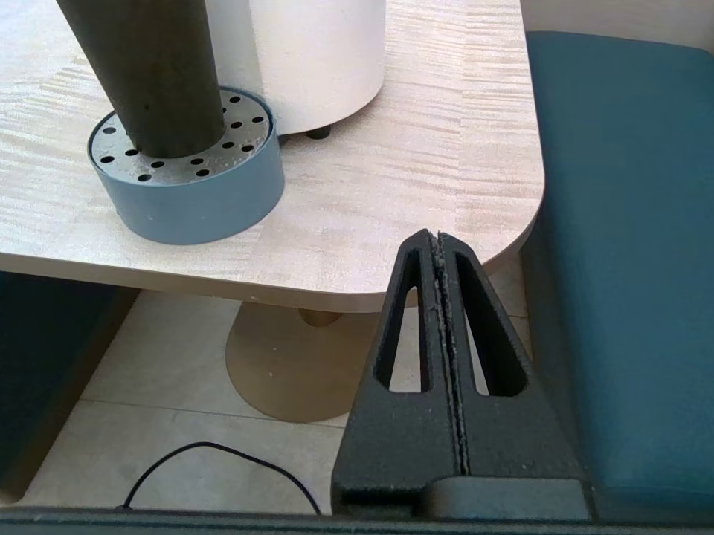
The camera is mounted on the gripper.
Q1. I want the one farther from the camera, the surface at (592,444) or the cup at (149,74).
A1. The surface at (592,444)

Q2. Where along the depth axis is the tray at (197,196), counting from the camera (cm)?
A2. 30.3 centimeters

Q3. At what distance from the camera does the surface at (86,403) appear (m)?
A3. 1.074 meters

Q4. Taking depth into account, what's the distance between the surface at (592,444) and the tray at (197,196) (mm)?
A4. 543 millimeters

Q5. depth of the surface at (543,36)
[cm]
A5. 123.5 centimeters

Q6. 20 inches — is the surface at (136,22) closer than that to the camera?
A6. Yes

